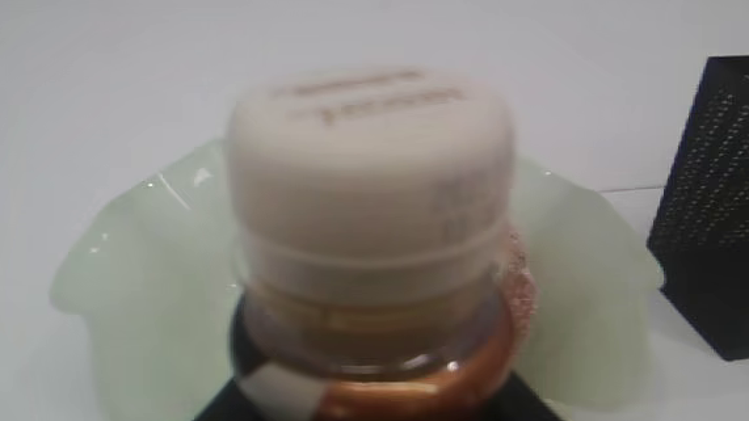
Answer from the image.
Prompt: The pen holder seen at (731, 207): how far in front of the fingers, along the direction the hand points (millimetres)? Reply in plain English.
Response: Estimated 151 millimetres.

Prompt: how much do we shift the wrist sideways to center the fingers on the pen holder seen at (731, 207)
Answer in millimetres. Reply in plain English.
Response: Maybe 147 millimetres right.

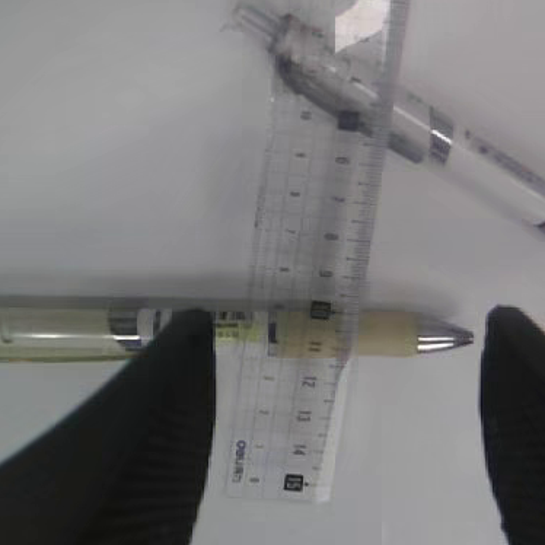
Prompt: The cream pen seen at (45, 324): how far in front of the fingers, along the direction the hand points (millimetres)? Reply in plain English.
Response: Estimated 54 millimetres.

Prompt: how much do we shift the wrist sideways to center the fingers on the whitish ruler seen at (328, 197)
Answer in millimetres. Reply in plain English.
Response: Maybe 5 millimetres left.

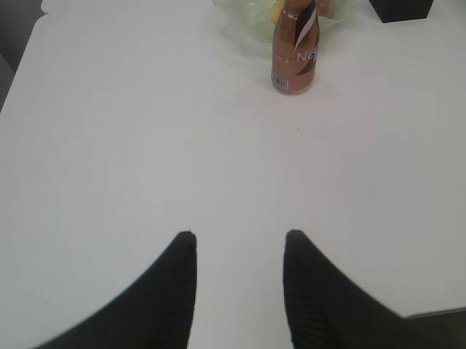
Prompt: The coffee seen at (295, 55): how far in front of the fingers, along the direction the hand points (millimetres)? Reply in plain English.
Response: Estimated 351 millimetres.

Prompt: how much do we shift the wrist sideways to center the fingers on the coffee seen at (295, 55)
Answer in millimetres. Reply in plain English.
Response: Maybe 69 millimetres right.

